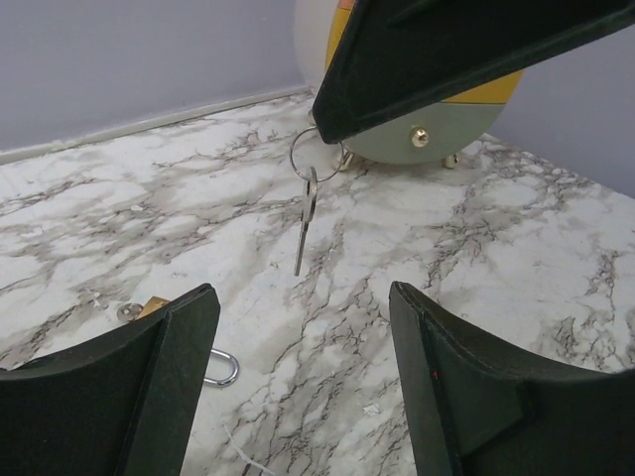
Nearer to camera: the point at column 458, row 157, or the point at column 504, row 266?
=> The point at column 504, row 266
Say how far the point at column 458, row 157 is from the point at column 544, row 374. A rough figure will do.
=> Approximately 524 mm
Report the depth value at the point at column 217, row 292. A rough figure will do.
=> Approximately 308 mm
